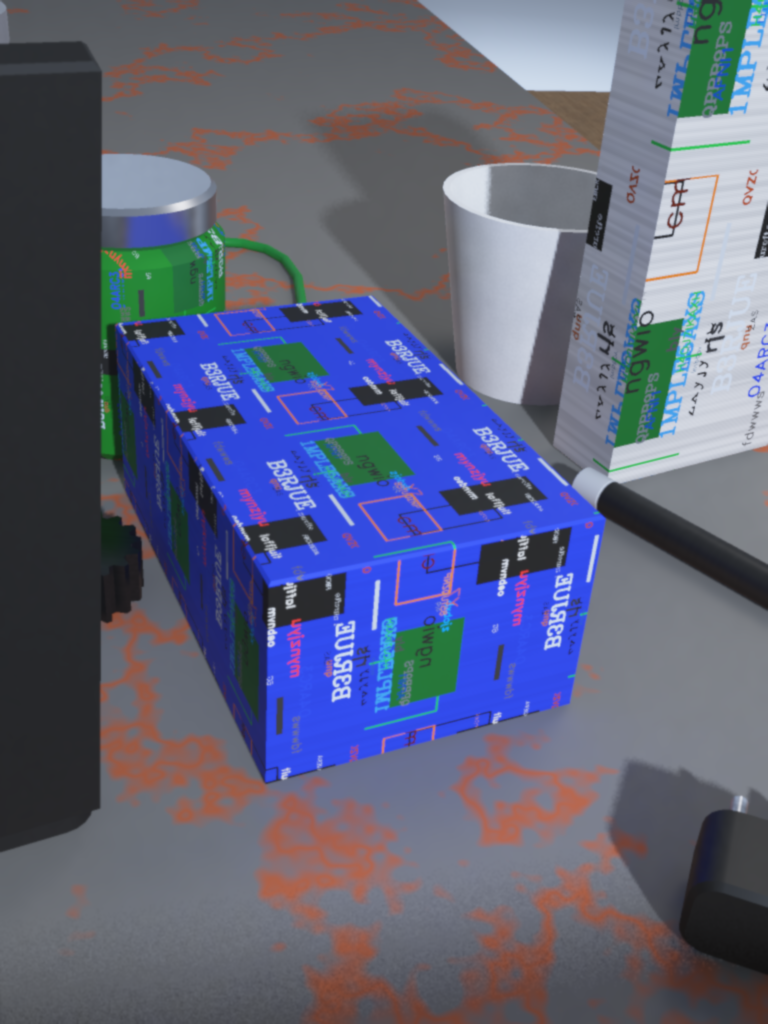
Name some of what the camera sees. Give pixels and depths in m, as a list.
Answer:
- box [349,530]: 0.305 m

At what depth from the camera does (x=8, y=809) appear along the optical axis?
282 mm

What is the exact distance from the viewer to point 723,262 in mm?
431

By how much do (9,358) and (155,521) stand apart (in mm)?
207

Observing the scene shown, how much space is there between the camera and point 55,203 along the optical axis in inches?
6.91

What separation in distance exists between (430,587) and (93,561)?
100 millimetres

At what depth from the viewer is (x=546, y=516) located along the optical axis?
0.317m

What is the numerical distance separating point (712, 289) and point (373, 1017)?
285 mm

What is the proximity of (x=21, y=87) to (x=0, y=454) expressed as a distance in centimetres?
6.6

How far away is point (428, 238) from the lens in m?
0.687

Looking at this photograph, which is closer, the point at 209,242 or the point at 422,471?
the point at 422,471

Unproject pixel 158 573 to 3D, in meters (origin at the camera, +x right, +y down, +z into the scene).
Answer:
(-0.075, 0.020, 0.397)

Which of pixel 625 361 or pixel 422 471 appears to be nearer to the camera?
pixel 422 471

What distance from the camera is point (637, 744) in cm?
34.3

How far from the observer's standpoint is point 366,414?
359 millimetres

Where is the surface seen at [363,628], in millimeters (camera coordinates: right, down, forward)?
(-5, 30, 304)

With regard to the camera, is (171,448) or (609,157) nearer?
(171,448)

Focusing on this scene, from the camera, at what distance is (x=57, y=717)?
264 millimetres
